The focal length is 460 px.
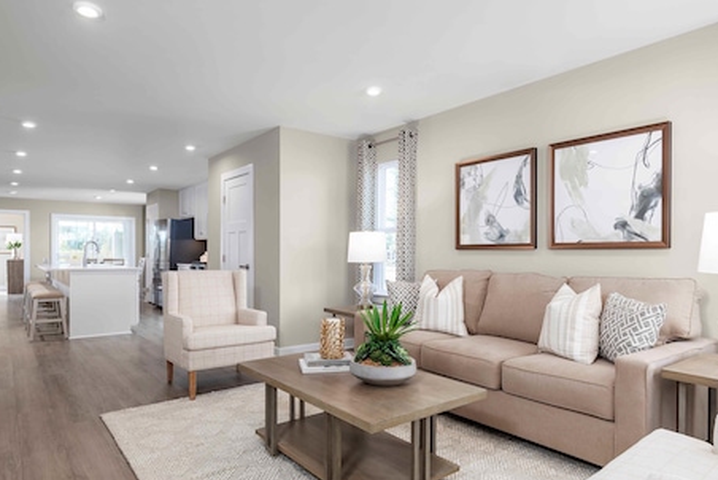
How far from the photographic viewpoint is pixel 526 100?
148 inches

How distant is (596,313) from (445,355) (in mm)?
942

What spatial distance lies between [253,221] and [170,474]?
341 centimetres

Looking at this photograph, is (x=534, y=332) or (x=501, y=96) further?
(x=501, y=96)

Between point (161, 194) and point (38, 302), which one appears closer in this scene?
point (38, 302)

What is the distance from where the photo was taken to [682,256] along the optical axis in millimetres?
2904

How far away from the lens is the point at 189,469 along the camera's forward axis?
2303 mm

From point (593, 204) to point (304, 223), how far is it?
112 inches

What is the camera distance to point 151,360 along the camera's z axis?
4659 mm

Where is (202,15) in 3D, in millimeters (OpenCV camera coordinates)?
(-896, -1275, 2645)

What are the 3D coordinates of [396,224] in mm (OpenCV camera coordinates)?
(396, -154, 4977)

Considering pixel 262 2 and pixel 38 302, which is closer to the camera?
pixel 262 2

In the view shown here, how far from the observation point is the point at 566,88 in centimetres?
351

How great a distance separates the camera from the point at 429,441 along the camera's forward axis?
7.10 ft

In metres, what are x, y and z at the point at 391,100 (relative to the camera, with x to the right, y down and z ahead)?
(0.28, -1.23, 4.15)

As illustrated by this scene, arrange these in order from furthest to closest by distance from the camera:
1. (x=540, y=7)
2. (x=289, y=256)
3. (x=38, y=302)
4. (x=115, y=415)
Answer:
(x=38, y=302)
(x=289, y=256)
(x=115, y=415)
(x=540, y=7)

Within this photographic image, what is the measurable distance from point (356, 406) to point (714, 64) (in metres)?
2.88

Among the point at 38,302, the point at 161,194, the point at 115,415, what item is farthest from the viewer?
the point at 161,194

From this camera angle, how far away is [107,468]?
2.32 metres

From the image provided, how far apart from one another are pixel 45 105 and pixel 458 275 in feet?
13.3

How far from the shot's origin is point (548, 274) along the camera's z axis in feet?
11.8

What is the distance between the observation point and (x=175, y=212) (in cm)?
971

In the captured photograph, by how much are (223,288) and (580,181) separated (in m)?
3.13
